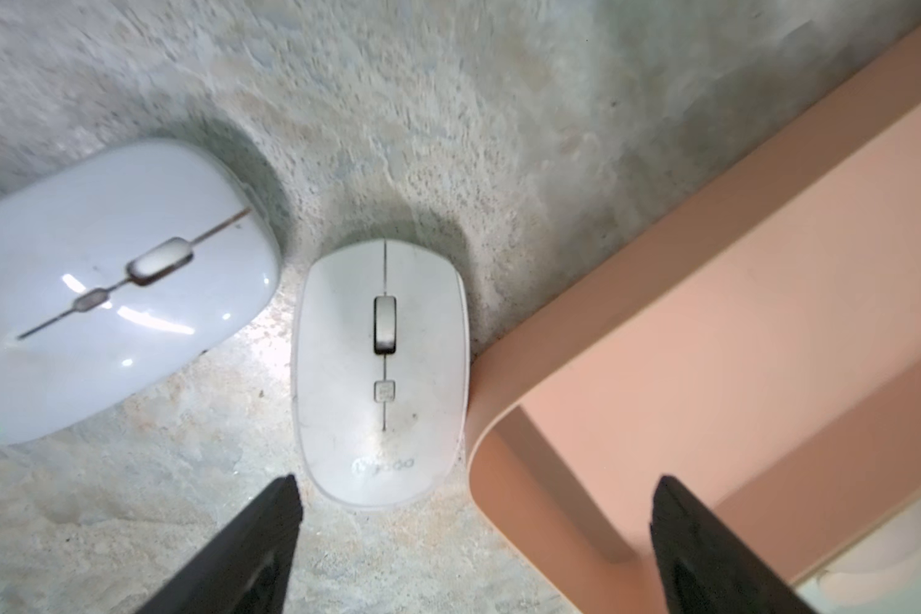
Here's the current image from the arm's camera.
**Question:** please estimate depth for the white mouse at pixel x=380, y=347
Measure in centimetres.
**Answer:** Roughly 14.0 cm.

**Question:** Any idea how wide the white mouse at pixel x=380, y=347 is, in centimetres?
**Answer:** Roughly 5.8 cm.

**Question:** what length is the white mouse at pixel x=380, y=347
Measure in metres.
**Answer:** Roughly 0.089 m.

